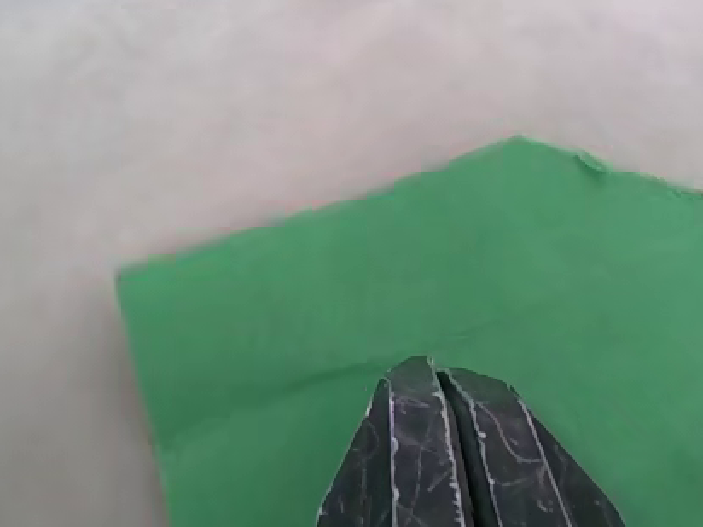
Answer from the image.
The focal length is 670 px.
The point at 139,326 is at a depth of 110 mm.
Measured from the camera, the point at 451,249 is 111 mm away.
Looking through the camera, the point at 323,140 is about 121 mm away.
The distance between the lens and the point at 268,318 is 109 mm.
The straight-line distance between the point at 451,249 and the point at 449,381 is 26 mm.
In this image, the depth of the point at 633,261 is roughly 103 mm.
